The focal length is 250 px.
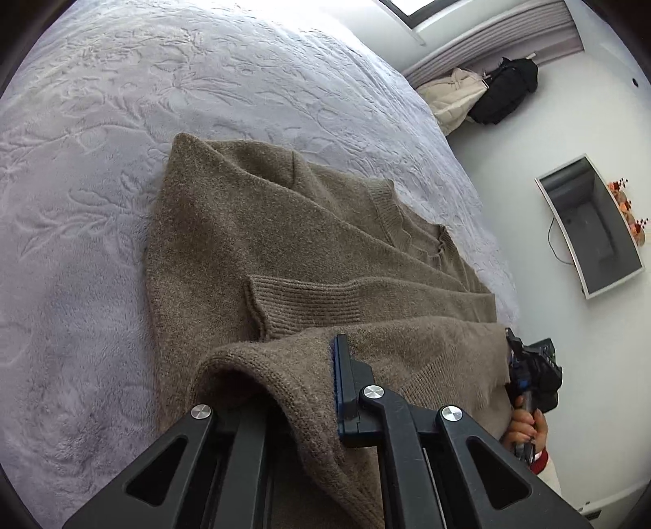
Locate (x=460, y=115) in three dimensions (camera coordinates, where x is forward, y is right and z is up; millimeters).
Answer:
(1201, 863, 1045)

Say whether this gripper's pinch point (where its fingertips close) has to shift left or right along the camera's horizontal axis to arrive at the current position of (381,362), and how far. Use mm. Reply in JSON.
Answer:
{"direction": "right", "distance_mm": 33}

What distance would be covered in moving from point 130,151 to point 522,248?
1.542 m

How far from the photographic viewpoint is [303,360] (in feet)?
0.293

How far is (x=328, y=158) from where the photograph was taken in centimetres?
21.2

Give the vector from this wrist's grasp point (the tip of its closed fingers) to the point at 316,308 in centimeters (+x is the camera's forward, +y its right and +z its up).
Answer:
(0.1, -0.5, 1.8)

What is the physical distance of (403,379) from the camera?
0.459 feet

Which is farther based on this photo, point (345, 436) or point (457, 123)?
point (457, 123)

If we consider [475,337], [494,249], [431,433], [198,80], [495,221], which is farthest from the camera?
[495,221]

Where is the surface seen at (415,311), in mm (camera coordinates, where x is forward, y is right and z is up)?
(193, 72, -28)

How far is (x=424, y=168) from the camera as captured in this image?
1.176 ft

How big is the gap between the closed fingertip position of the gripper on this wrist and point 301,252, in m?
0.052

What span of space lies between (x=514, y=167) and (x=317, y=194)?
1655 millimetres

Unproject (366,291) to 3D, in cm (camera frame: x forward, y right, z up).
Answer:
(16.1, 2.6, -0.9)

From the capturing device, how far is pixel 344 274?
0.159m

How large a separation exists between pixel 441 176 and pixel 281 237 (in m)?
0.393

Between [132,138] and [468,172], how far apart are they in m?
1.835

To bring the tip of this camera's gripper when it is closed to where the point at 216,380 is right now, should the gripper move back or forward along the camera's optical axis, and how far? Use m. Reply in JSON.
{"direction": "back", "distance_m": 0.053}

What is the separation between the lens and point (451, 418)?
6.3 centimetres

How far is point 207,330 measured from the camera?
3.80 inches

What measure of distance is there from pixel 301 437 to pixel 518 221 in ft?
5.135

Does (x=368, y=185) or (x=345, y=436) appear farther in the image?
(x=368, y=185)

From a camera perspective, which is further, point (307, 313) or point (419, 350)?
point (419, 350)

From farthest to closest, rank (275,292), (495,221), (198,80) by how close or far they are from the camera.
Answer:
(495,221), (198,80), (275,292)

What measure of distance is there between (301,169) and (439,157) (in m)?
0.494

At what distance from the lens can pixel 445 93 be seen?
1.226m

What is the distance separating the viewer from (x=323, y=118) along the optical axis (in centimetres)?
23.7
